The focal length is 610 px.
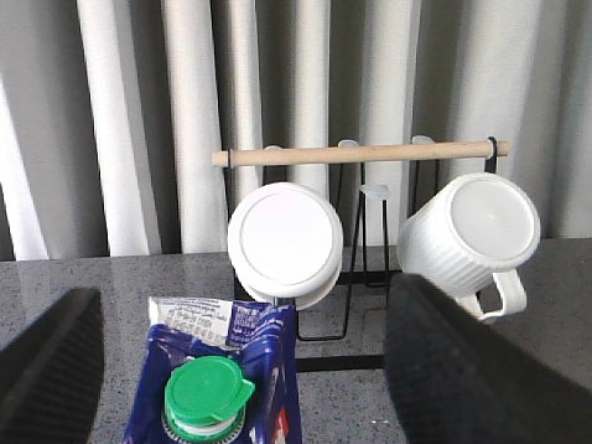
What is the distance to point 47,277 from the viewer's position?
0.653 m

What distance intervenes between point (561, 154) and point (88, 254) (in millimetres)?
557

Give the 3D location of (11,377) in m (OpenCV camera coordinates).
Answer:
(-0.037, 0.020, 0.080)

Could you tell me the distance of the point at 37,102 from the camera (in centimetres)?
59.6

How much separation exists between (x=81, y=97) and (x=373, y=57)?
0.307m

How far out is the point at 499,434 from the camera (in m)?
0.078

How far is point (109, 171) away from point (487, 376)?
0.597m

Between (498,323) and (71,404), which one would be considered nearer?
(71,404)

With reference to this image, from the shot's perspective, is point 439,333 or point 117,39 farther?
point 117,39

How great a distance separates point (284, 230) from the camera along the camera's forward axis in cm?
44.8

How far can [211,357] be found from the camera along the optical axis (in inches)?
9.60

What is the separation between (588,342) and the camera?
0.568 meters

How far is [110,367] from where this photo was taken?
52.9 cm

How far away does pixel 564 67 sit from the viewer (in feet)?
2.171

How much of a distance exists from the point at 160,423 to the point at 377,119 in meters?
0.459

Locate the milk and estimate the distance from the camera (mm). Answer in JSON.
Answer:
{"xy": [214, 404], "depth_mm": 226}

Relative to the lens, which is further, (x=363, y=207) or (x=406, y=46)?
(x=406, y=46)

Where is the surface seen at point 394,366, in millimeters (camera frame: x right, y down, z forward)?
(17, 25, 112)
